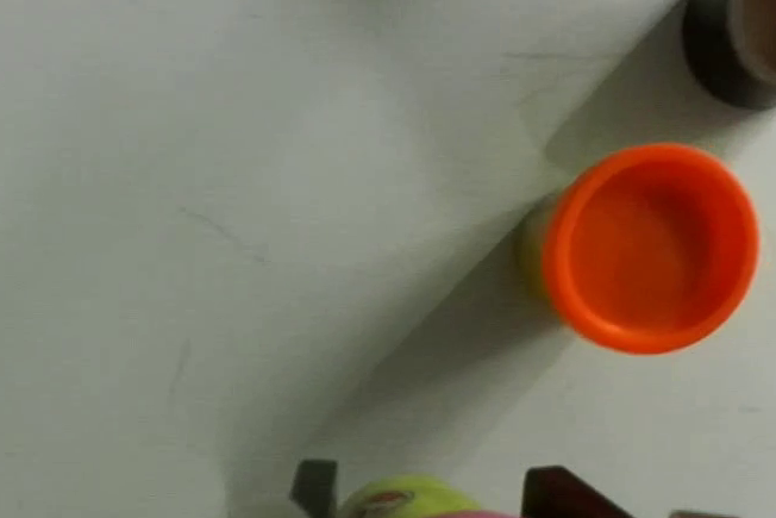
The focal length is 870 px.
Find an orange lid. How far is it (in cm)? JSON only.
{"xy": [649, 253], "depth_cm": 22.1}
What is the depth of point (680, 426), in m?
0.275
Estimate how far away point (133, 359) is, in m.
0.272
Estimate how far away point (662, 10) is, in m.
0.256
